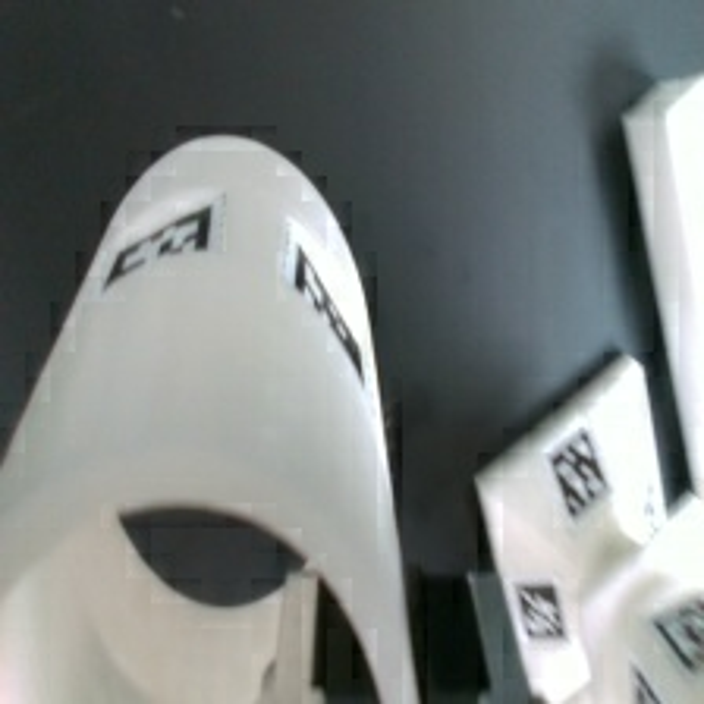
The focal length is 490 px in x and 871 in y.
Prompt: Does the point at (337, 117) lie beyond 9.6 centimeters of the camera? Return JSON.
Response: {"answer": true}

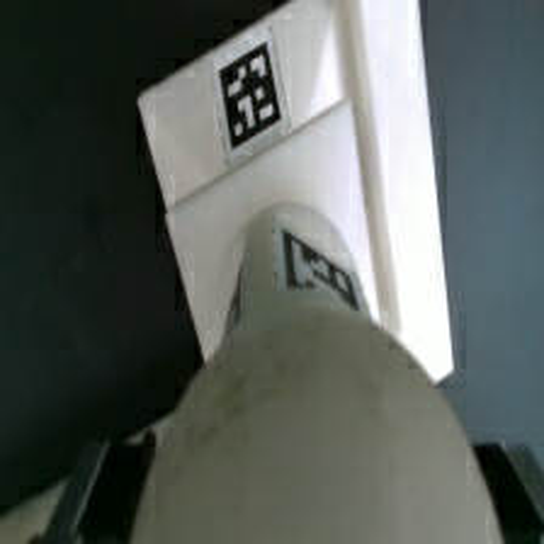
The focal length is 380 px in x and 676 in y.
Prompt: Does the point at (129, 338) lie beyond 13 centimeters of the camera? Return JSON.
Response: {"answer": true}

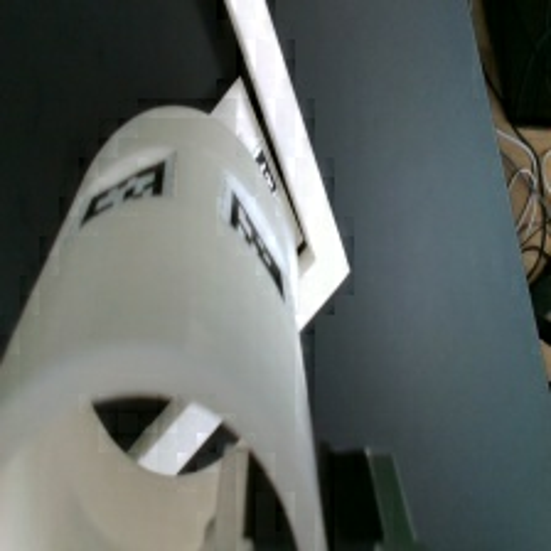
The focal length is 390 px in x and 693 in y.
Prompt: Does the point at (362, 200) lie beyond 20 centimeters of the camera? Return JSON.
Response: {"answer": true}

